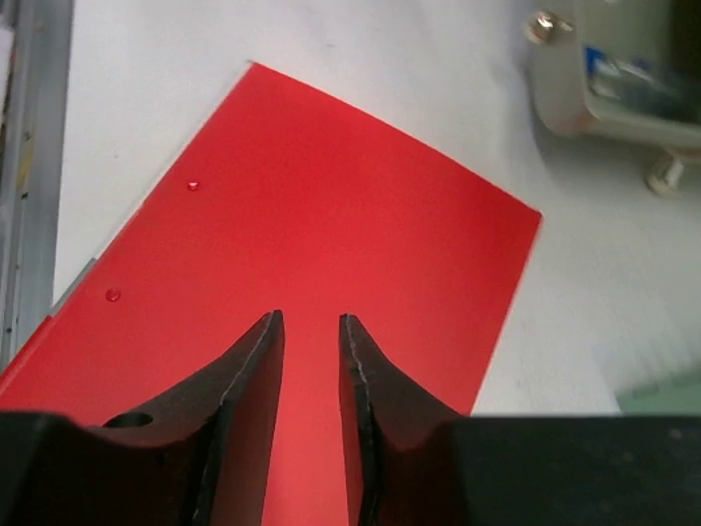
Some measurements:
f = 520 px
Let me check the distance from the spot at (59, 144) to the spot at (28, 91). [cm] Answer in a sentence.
The segment joining the spot at (59, 144) and the spot at (28, 91) has a length of 5.8 centimetres.
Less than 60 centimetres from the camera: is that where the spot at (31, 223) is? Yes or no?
Yes.
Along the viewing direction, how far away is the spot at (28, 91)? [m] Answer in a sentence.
Along the camera's viewing axis, the spot at (28, 91) is 0.379 metres out.
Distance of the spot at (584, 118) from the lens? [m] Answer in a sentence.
Measured from the camera, the spot at (584, 118) is 0.328 metres away.
